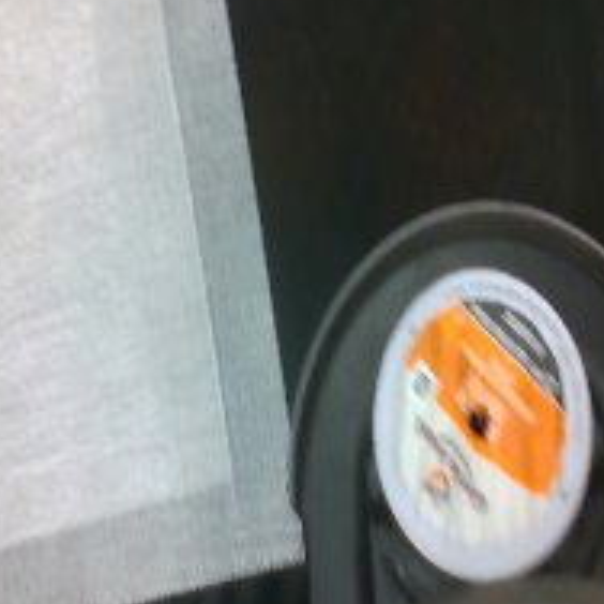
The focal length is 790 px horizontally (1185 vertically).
If you measured straight from the pod at <483, 419> to point <30, 181> with a ruler, what would you get?
1: 8.7 inches 2: 15.9 inches
2

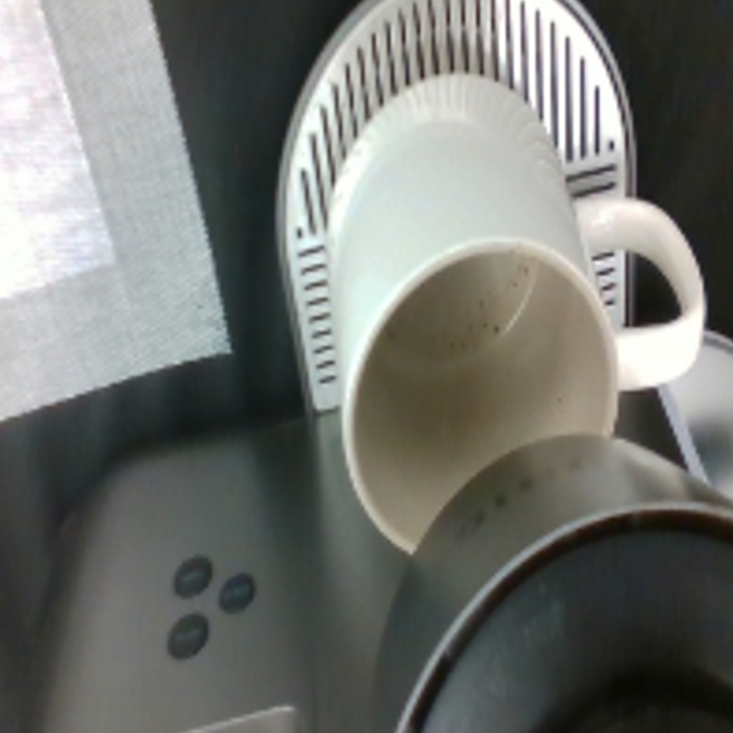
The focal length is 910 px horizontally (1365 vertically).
If you measured straight from point <533, 98> to the silver slotted drip tray at <552, 65> with a ruler, what would you get, in inches?
0.4 inches

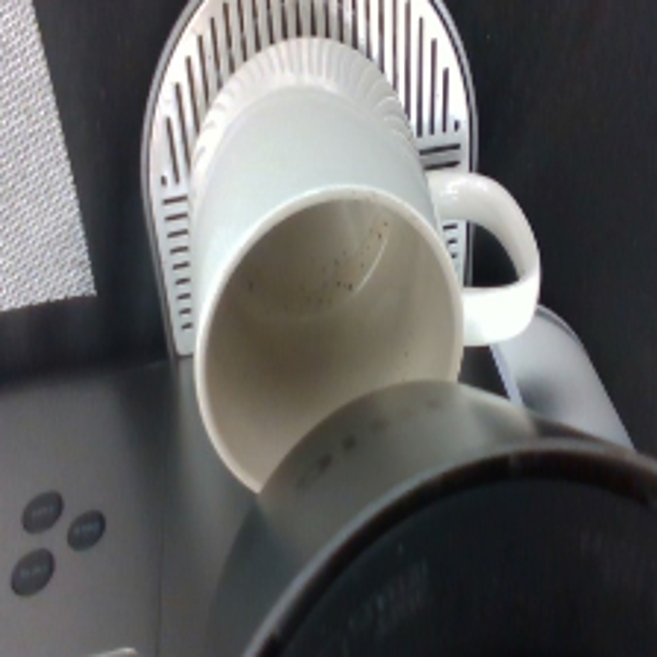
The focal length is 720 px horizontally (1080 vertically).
If you measured straight from the mug at <315, 294> to the slotted drip tray at <174, 221> with a ruler, what would you get?
1: 4.9 inches 2: 2.7 inches 3: 0.8 inches 4: 1.4 inches
2

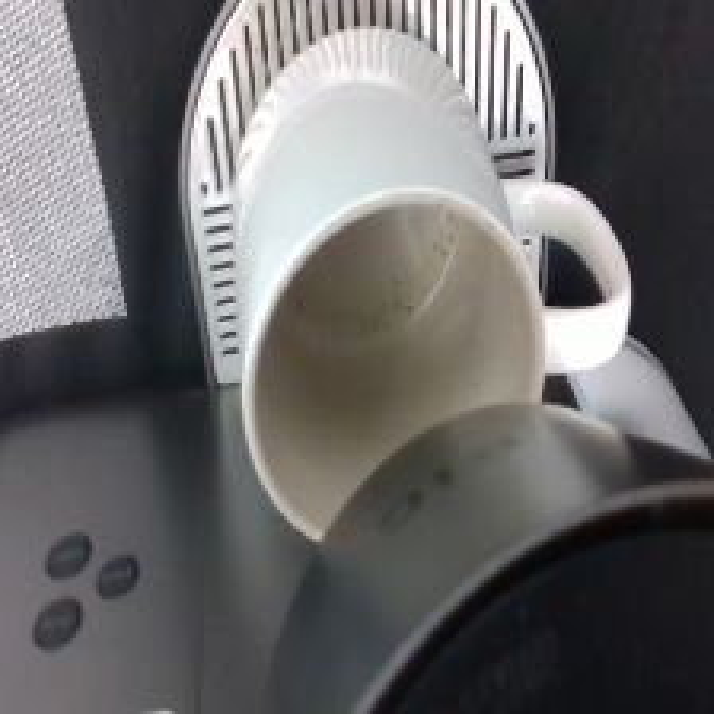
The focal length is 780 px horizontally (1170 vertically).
If you measured straight from the mug at <400, 368> to point <43, 639> with a ruler, what would you get?
1: 4.0 inches 2: 8.3 inches 3: 5.8 inches
3

